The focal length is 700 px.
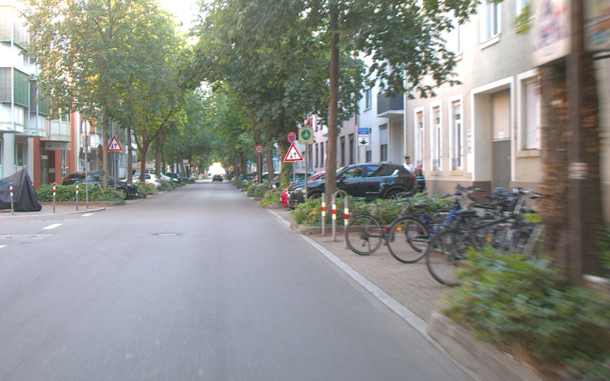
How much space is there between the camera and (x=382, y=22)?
1531 cm

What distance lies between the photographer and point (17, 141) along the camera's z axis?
38512 mm

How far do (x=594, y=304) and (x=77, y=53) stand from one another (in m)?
29.9

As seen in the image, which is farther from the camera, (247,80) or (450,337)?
(247,80)

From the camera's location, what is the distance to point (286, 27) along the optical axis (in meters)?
18.9

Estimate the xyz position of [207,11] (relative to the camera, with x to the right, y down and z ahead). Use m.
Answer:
(-2.45, -4.31, 17.62)

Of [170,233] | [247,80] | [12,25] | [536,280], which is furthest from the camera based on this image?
[12,25]

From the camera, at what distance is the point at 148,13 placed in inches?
1323

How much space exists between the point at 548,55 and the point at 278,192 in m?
23.9

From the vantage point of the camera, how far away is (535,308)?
4.98m

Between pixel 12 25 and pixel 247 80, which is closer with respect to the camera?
pixel 247 80

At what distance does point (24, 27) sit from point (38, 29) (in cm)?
416

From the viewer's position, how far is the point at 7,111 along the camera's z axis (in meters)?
33.6

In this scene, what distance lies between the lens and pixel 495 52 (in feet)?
72.7

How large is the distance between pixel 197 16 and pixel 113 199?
1747 centimetres

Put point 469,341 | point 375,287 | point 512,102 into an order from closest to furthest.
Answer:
point 469,341 → point 375,287 → point 512,102

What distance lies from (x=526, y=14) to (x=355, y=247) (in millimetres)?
7029

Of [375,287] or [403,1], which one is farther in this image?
[403,1]

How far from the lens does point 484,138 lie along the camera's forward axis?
954 inches

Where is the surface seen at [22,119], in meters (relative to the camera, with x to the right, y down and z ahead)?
(-14.45, -3.47, 35.29)

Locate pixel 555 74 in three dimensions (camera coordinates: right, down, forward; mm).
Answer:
(2029, -901, 5813)

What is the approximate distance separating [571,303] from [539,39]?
6.57 feet

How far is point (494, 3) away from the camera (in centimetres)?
699
